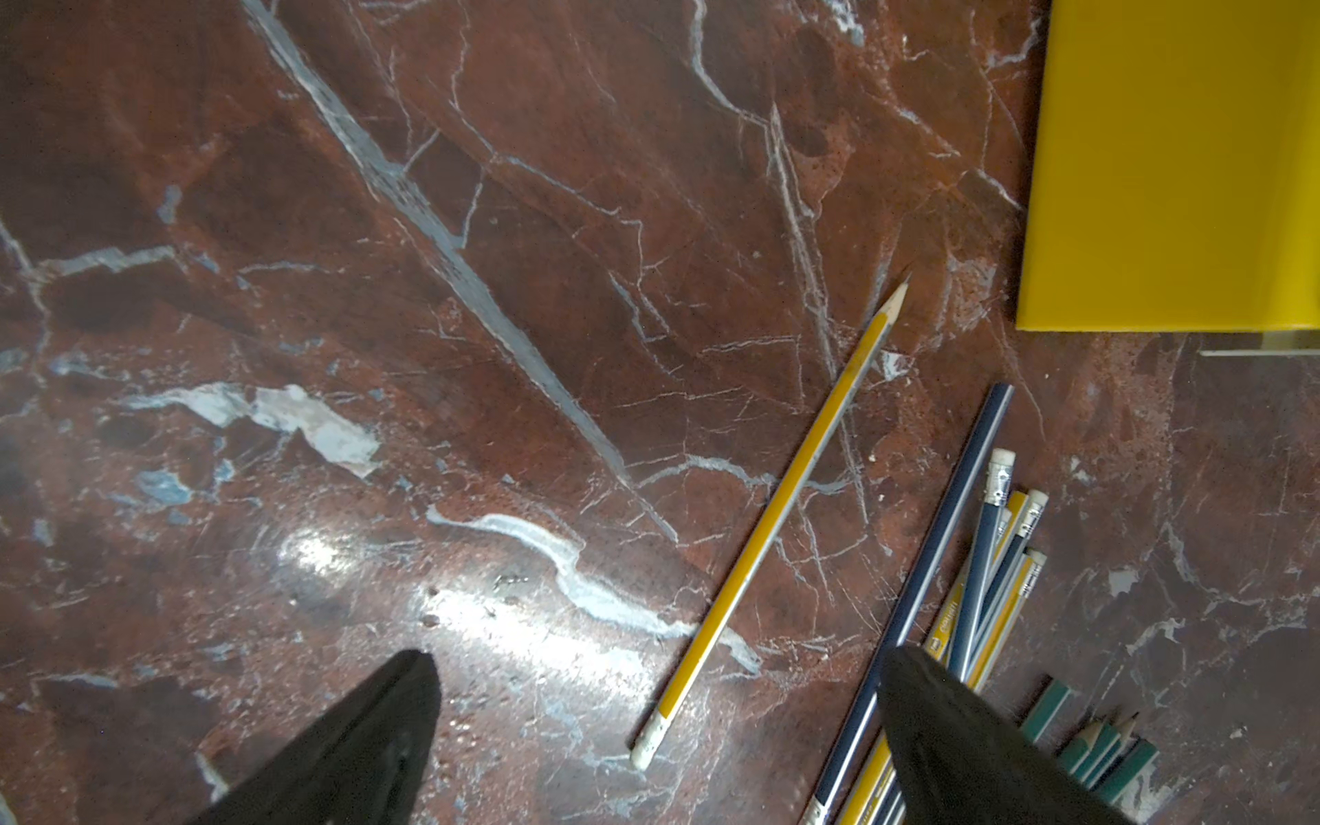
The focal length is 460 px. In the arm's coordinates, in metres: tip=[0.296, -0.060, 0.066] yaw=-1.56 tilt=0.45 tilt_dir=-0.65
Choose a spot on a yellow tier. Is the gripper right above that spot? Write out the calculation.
Yellow tier: at (1171, 165)
Spot straight below the gripper: (607, 555)
Error right in the image ≈ 0.149 m
Error up in the image ≈ 0.109 m
Image right, in the arm's axes = (cos(yaw), sin(yaw)) = (cos(-1.56), sin(-1.56)) = (0.011, -1.000)
Image up, in the arm's axes = (-sin(yaw), cos(yaw)) = (1.000, 0.011)
Move = error right · image right + error up · image up = 0.149 · (0.011, -1.000) + 0.109 · (1.000, 0.011) = (0.111, -0.148) m
Target = tip + move = (0.296, -0.060) + (0.111, -0.148) = (0.407, -0.208) m
Distance to move = √(0.111² + (-0.148)²) = 0.185 m
Lined up (within 0.02 m)? 0.185 ≥ 0.02, so no
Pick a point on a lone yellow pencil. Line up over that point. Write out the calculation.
Lone yellow pencil: at (779, 506)
Spot straight below the gripper: (607, 555)
Error right in the image ≈ 0.059 m
Error up in the image ≈ 0.011 m
Image right, in the arm's axes = (cos(yaw), sin(yaw)) = (cos(-1.56), sin(-1.56)) = (0.011, -1.000)
Image up, in the arm's axes = (-sin(yaw), cos(yaw)) = (1.000, 0.011)
Move = error right · image right + error up · image up = 0.059 · (0.011, -1.000) + 0.011 · (1.000, 0.011) = (0.012, -0.059) m
Target = tip + move = (0.296, -0.060) + (0.012, -0.059) = (0.308, -0.119) m
Distance to move = √(0.012² + (-0.059)²) = 0.060 m
Lined up before the move (within 0.02 m)? 0.060 ≥ 0.02, so no
